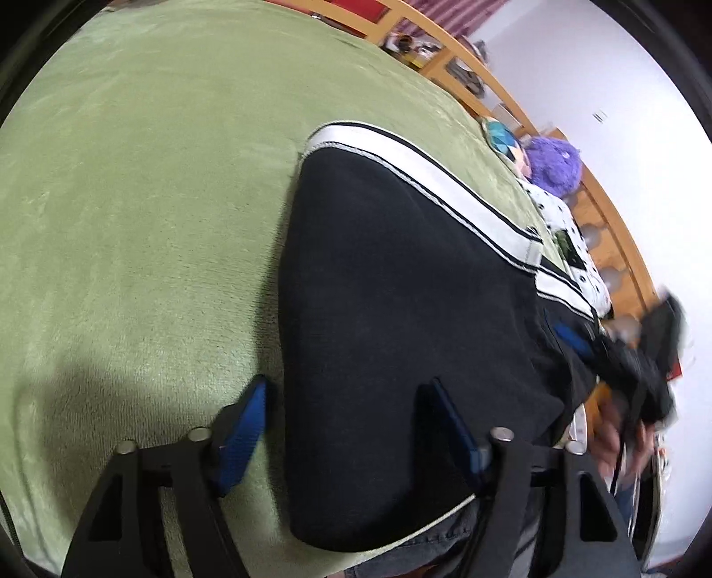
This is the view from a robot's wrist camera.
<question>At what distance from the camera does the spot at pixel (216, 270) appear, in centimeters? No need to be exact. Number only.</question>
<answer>12</answer>
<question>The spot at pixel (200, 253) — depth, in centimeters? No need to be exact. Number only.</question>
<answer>11</answer>
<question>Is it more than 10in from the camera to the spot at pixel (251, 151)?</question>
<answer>No.</answer>
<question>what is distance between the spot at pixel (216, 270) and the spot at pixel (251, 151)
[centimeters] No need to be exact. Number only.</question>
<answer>10</answer>
